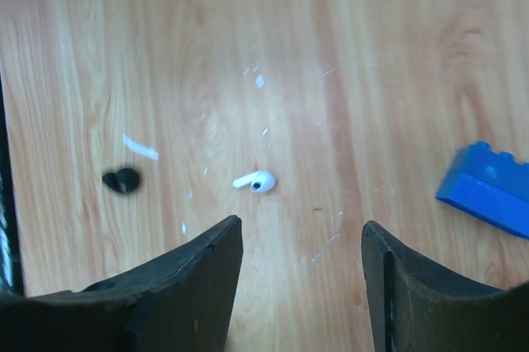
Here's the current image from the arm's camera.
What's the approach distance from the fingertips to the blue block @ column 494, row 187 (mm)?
52 mm
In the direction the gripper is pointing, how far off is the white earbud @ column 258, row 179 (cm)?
8.1 cm
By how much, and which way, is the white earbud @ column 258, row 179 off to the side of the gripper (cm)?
Left: 3.6 cm
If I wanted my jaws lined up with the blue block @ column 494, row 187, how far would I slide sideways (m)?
Right: 0.118 m
